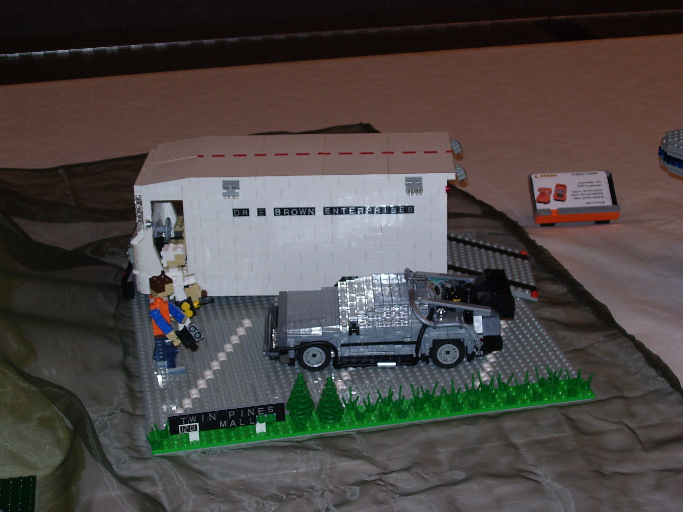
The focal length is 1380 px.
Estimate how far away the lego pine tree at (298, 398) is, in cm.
117.3
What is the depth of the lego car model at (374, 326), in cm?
129.7
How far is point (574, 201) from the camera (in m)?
1.590
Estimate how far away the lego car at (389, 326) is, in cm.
129.7
